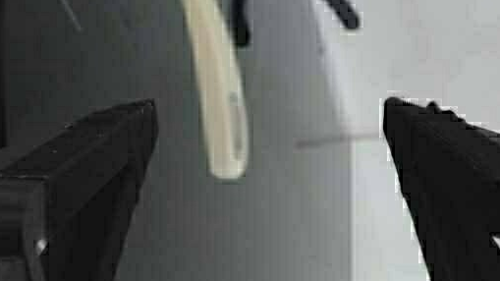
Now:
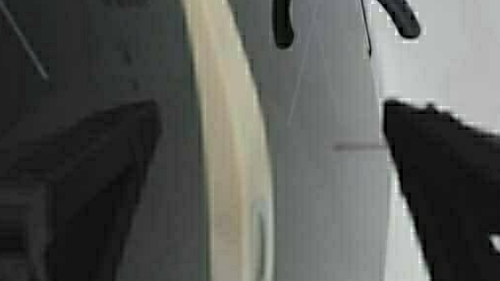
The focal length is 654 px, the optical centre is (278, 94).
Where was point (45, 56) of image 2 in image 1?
[77, 16]
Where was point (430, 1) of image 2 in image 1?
[370, 0]
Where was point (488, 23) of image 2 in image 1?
[422, 16]
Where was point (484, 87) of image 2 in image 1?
[425, 76]
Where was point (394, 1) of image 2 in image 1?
out of view
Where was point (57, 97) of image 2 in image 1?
[86, 45]
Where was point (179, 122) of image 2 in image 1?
[167, 78]
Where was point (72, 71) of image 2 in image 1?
[93, 29]
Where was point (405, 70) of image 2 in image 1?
[353, 65]
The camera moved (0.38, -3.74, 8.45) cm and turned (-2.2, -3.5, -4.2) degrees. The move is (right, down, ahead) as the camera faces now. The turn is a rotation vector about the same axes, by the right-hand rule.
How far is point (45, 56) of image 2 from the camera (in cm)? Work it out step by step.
In image 1: (77, 16)
Lens distortion: small
With the camera's turn undone = (77, 16) rotated by (2.2, 3.5, 4.2) degrees = (126, -21)
Shift in x = 126 - 45 = 81 px
Pixels from centre = 126 - 278 = -152 px
Depth = (focal length · move right - pixels from centre · move ahead) / shift = (654 · 0.38 - (-152) · 8.45) / 81 = (248.52 - (-1284.4)) / 81 = 1532.92 / 81 = 18.9 cm
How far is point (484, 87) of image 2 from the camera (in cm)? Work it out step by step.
In image 1: (425, 76)
Lens distortion: small
With the camera's turn undone = (425, 76) rotated by (2.2, 3.5, 4.2) degrees = (470, 63)
Shift in y = 63 - 87 = -24 px
Pixels from centre = 63 - 94 = -31 px
Depth = (focal length · move down - pixels from centre · move ahead) / shift = (654 · (-3.74) - (-31) · 8.45) / (-24) = (-2445.96 - (-261.95)) / (-24) = -2184.01 / (-24) = 91.0 cm
